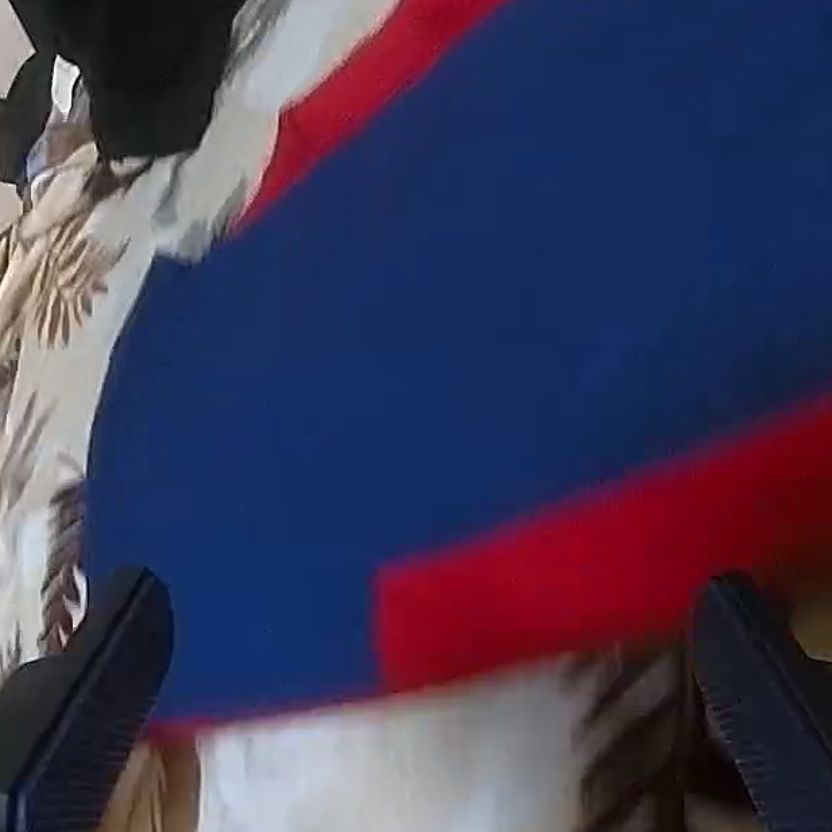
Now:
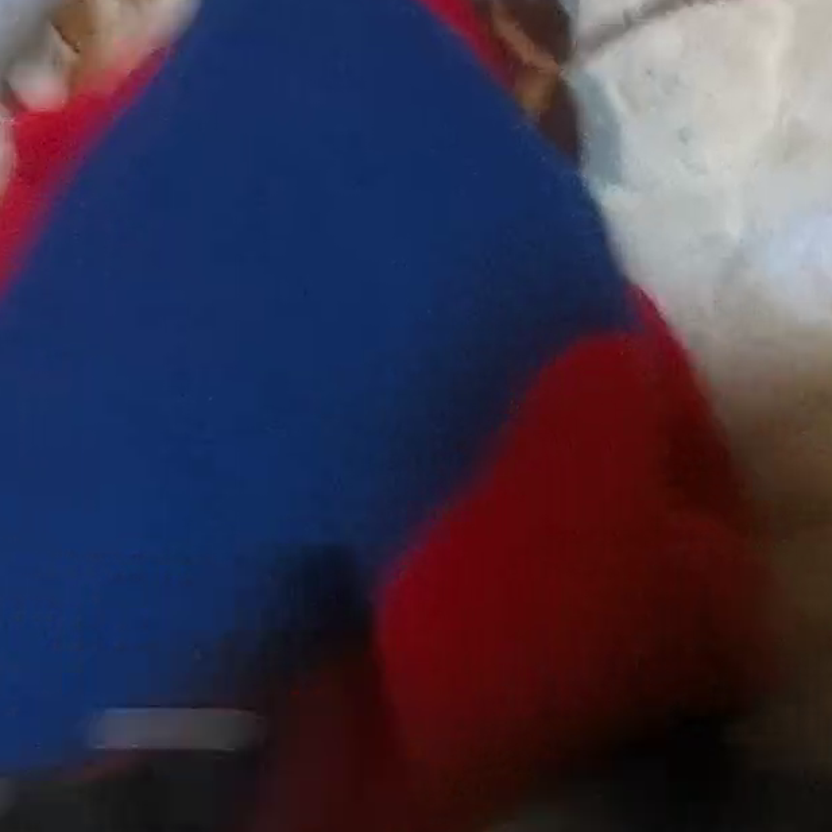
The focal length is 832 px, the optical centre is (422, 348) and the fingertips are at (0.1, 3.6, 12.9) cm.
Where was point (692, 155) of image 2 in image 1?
out of view
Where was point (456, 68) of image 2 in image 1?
out of view
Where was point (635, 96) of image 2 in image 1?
out of view
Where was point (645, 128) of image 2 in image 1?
out of view
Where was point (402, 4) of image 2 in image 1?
out of view
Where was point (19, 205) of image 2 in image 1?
[402, 54]
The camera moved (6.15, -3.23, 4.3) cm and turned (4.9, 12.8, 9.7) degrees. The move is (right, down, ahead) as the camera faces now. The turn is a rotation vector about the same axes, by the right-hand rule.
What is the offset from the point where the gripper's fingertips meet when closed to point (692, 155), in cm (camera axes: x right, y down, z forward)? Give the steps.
Match in image 1: out of view, so can't triangulate
Depth by eye ≈ 12.9 cm
Right of the camera ≈ 4.4 cm
Down from the camera ≈ -3.2 cm
From the fingertips = (right, down, depth) - fingertips = (4.4, -3.2, 12.9) - (0.1, 3.6, 12.9) = (4.3, -6.8, 0.0) cm
Between the fingers? no
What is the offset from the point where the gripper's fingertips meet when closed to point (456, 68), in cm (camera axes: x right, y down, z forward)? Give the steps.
Match in image 1: out of view, so can't triangulate
Depth by eye ≈ 13.4 cm
Right of the camera ≈ 0.6 cm
Down from the camera ≈ -4.7 cm
From the fingertips = (right, down, depth) - fingertips = (0.6, -4.7, 13.4) - (0.1, 3.6, 12.9) = (0.5, -8.3, 0.5) cm
Between the fingers? no
